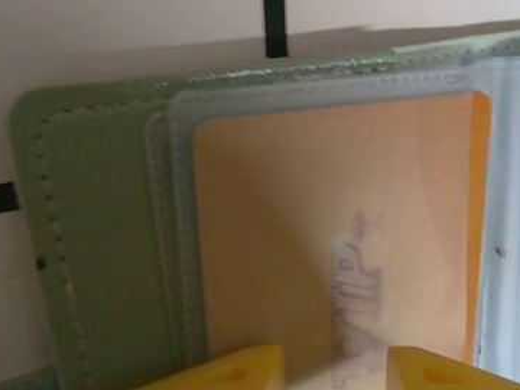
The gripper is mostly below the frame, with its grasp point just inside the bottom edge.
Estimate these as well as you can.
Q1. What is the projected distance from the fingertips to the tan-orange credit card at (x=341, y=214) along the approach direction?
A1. 1.3 centimeters

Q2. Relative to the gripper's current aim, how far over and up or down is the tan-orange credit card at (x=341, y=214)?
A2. right 0.1 centimeters, then up 2.2 centimeters

